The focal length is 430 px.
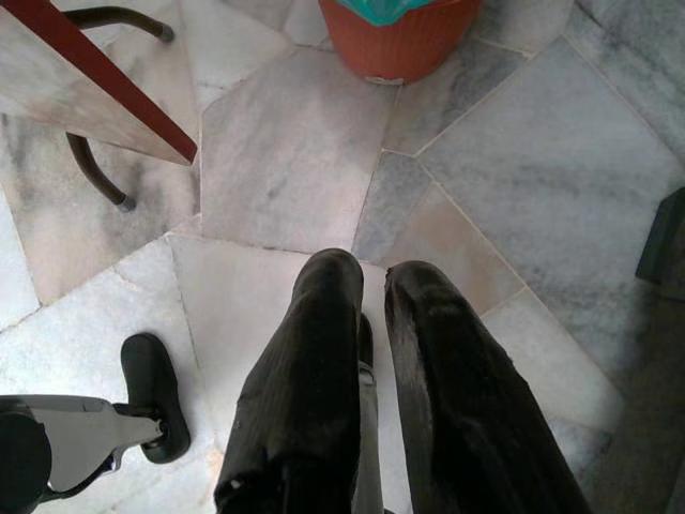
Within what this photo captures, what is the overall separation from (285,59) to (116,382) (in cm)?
56.9

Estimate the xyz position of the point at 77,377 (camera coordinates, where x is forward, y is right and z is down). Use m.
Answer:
(0.667, -0.411, 0.191)

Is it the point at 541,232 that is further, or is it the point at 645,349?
the point at 541,232

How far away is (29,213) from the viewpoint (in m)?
0.680

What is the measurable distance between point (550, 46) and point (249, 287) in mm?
594

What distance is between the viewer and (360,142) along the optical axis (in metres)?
0.661

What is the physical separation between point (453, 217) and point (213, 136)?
393 millimetres

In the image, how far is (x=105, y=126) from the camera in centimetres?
34.3

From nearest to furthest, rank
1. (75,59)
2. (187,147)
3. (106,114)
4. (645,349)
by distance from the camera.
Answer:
(75,59), (106,114), (187,147), (645,349)

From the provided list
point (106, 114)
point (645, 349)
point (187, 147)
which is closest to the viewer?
point (106, 114)

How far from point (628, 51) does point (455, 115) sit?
0.284 m

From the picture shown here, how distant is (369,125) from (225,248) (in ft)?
0.961

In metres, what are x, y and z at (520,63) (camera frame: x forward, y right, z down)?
(0.656, 0.277, -0.294)

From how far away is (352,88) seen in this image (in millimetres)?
665

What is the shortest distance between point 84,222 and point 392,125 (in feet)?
1.661

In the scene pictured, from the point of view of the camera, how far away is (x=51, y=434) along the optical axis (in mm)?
375

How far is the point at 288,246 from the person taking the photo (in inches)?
25.95

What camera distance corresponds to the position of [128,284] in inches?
26.26

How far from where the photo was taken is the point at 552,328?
25.11 inches

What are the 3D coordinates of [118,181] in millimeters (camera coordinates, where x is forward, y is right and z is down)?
(674, -351, -115)

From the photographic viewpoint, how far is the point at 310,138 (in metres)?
0.665

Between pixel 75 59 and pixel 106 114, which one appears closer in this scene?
pixel 75 59

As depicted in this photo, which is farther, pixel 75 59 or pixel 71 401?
pixel 71 401
